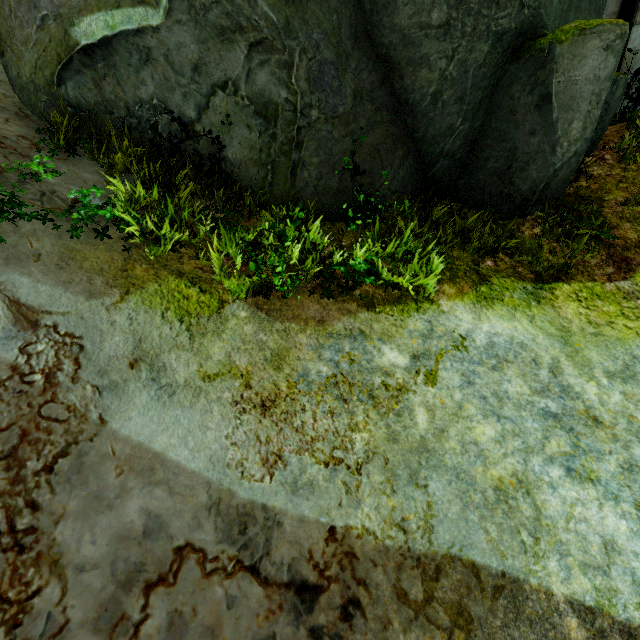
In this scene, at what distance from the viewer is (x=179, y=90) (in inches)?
167

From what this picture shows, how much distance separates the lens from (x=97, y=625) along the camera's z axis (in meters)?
2.01

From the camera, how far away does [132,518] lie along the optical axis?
7.54 ft

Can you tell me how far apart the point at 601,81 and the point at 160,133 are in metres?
5.75

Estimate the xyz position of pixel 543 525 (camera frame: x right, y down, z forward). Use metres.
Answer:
(1.78, 1.63, 2.54)

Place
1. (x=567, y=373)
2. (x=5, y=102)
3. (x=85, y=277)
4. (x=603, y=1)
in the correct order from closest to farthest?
(x=85, y=277)
(x=567, y=373)
(x=5, y=102)
(x=603, y=1)

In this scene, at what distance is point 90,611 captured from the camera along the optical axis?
2.03 metres

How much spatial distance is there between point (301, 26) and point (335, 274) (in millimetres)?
2994

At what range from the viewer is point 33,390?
2.56 metres

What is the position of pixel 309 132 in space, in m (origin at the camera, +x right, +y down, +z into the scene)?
(-0.14, -2.55, 4.35)

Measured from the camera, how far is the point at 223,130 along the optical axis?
443cm

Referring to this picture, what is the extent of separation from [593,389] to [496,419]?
1.14 m

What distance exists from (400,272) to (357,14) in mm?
3508

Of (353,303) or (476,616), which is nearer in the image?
(476,616)

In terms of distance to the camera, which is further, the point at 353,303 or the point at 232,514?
the point at 353,303

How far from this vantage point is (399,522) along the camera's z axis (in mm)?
2531

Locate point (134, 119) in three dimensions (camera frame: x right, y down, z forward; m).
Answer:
(-2.62, -2.83, 4.51)

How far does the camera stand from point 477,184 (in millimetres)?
5434

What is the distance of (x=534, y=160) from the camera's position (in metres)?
4.62

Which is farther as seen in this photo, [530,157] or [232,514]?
[530,157]

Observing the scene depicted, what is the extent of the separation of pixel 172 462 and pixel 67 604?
0.95 m

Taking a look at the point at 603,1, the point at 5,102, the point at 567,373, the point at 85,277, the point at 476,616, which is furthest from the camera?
the point at 603,1

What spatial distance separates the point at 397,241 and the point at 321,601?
146 inches
